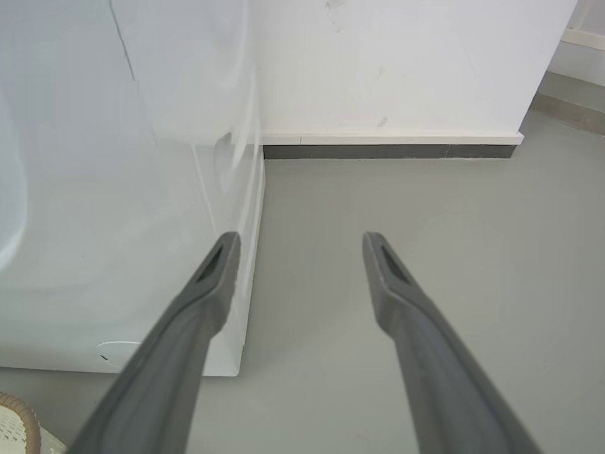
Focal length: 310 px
Prompt: From this vantage point, how far off is the point at (556,419)? A rough figure will do.
Response: 16 inches

Prompt: How far does the point at (299,56) sit from the white wall located at (399,64)? A rough figure will do.
Response: 9 inches

Prompt: Report the depth difference of the white wall located at (399,64) with respect to the point at (140,370). A rough figure will do.
Response: 25 inches

